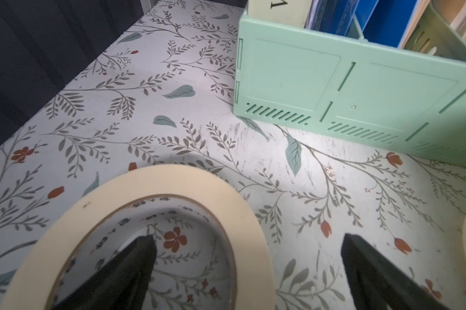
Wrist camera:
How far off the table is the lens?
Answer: 15.0 cm
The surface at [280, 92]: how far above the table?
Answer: 3.9 cm
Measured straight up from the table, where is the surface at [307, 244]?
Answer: 0.0 cm
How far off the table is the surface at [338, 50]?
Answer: 8.2 cm
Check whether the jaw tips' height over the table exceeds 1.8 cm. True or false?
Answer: True
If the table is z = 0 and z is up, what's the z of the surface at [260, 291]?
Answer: 3.5 cm
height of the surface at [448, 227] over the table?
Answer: 0.0 cm
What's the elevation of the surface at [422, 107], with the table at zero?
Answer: 5.3 cm
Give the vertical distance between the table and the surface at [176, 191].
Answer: 3.5 cm
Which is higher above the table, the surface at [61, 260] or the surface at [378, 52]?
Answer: The surface at [378, 52]
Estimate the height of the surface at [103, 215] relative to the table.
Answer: 3.4 cm
